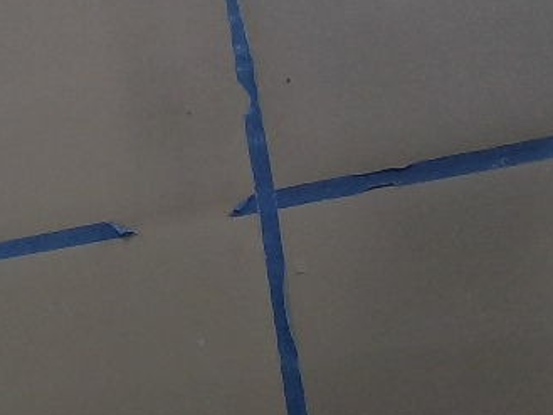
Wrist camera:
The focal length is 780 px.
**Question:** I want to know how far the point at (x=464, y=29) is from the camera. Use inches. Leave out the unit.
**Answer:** 14.5

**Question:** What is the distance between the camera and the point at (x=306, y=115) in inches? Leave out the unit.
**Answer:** 15.2

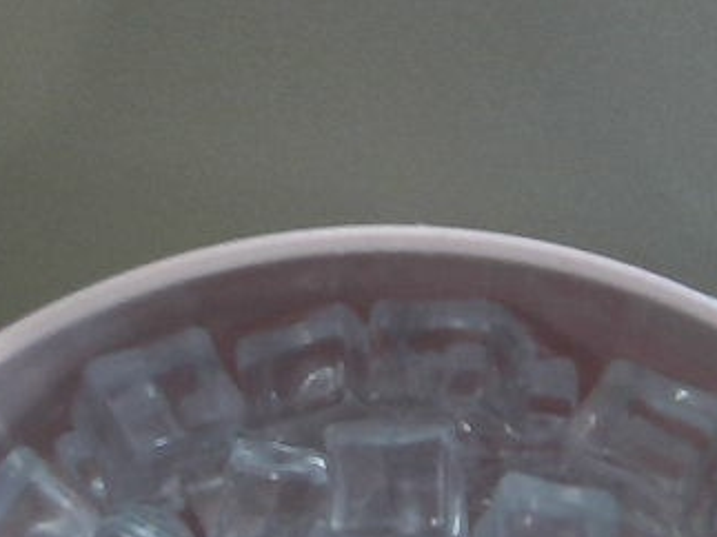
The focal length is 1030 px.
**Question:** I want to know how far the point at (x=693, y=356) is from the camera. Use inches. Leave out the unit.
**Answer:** 6.4

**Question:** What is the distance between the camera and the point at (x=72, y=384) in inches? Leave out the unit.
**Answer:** 7.0

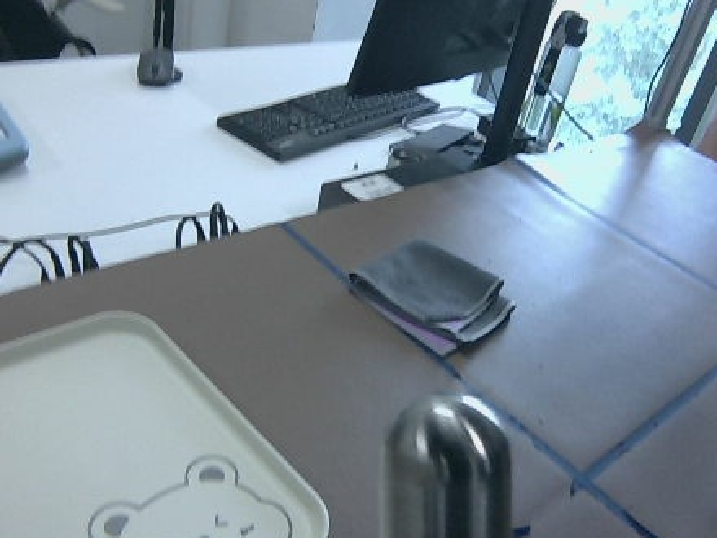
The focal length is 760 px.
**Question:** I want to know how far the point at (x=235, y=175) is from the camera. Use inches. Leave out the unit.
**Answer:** 42.8

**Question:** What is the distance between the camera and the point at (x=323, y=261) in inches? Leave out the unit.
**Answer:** 30.0

